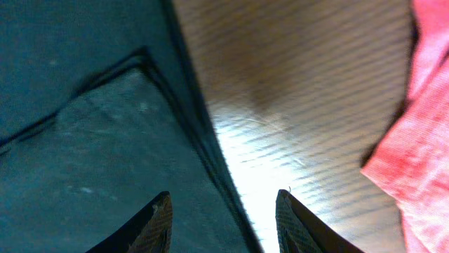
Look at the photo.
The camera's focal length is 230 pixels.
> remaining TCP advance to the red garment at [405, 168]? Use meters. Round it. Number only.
0.02
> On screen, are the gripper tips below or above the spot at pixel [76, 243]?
above
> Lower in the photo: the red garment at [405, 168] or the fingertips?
the fingertips
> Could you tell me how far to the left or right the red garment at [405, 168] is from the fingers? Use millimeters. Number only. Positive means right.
92
